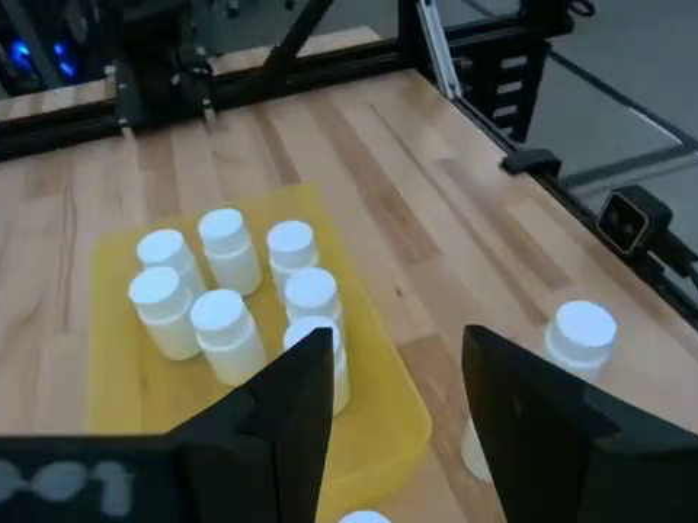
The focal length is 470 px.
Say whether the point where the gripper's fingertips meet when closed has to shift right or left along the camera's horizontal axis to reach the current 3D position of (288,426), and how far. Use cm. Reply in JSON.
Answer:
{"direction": "left", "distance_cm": 2.1}

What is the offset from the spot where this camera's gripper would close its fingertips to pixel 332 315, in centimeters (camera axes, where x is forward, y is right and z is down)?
(21.3, -2.4, 1.7)

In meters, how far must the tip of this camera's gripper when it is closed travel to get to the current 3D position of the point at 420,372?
0.253

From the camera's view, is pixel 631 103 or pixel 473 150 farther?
pixel 631 103

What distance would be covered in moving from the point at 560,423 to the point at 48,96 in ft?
2.794

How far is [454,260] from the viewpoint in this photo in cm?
42.8

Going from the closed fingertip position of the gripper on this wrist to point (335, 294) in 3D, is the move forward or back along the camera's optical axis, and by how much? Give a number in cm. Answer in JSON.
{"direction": "forward", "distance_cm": 21.0}

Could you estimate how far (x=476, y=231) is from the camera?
45.2 centimetres

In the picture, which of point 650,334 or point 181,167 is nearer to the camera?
point 650,334

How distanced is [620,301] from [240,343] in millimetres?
305

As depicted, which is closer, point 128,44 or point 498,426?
point 498,426

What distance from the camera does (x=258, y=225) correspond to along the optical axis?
42.4 cm

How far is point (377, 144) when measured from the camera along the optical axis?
57.2 cm

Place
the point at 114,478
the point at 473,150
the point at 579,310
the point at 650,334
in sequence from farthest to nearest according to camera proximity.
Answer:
the point at 473,150 > the point at 650,334 > the point at 579,310 > the point at 114,478

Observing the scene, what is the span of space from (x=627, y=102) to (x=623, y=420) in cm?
269.0

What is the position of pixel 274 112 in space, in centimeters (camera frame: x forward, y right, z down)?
(64.5, -10.1, -20.3)

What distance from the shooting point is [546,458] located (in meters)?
0.067

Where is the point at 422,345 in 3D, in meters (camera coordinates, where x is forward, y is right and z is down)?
(0.367, 0.058, 0.065)

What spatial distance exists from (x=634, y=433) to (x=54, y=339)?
1.460ft

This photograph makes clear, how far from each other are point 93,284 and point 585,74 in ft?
9.094

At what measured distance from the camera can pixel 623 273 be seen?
1.316 feet

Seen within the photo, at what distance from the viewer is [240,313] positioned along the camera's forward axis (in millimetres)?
311

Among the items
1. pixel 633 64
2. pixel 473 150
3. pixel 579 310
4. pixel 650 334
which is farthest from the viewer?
pixel 633 64

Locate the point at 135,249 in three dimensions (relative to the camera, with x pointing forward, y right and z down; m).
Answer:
(0.383, -0.172, -0.010)

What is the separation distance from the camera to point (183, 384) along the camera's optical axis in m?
0.359

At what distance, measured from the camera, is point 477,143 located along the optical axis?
55.8 centimetres

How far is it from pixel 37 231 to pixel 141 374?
0.803ft
